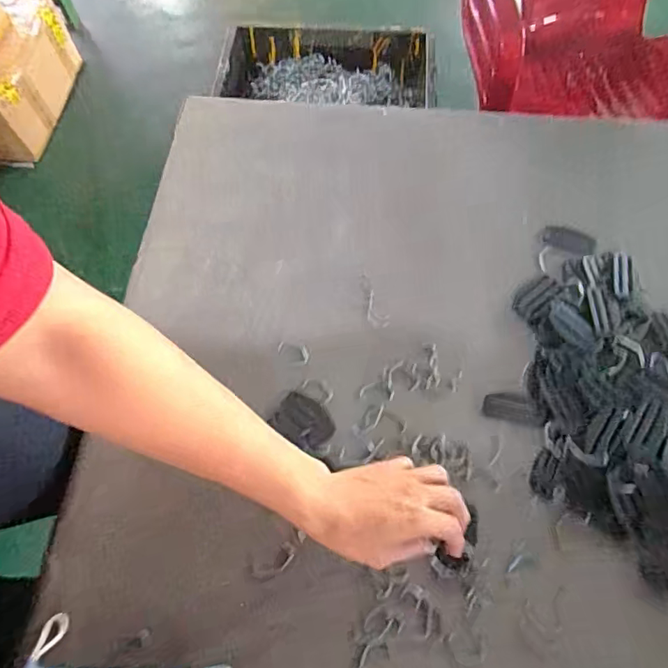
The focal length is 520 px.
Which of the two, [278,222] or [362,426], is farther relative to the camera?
[278,222]

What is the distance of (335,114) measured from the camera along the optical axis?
68.3 cm

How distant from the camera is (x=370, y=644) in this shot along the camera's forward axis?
43.2 centimetres

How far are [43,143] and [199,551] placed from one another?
4.860 feet

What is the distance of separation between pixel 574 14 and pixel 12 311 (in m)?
1.190

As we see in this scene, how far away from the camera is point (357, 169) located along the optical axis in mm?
635

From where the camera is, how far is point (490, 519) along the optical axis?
0.469 metres

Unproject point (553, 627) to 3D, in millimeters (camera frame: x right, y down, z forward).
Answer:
(183, 244, 432)

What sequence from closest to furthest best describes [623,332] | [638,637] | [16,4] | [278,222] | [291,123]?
[638,637], [623,332], [278,222], [291,123], [16,4]

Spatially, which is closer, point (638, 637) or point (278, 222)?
point (638, 637)

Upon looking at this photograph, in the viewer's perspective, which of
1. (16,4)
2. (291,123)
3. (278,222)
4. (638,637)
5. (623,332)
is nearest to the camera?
(638,637)

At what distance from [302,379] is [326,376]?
24 mm

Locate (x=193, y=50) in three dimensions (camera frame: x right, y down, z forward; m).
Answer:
(-0.474, -0.956, 1.747)

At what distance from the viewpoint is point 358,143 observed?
65.3 centimetres

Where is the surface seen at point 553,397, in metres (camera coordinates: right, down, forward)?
(0.216, 0.062, 0.509)

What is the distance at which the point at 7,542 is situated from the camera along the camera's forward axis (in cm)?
52.1

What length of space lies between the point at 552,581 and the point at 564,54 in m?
1.017

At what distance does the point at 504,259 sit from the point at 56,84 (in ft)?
4.907

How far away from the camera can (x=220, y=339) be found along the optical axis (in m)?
0.544

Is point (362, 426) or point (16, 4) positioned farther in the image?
point (16, 4)

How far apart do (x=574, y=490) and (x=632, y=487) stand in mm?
50

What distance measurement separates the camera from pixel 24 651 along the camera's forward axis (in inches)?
17.01

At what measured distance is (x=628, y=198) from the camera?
0.626 meters
